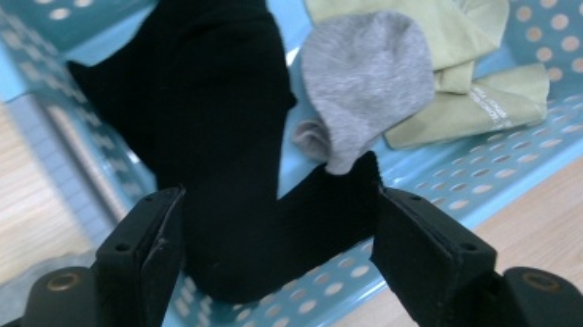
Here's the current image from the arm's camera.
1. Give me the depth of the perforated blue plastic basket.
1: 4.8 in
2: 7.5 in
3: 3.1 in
2
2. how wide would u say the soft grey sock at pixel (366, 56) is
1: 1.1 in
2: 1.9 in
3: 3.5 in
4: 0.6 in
3
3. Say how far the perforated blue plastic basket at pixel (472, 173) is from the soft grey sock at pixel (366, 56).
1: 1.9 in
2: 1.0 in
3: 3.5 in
3
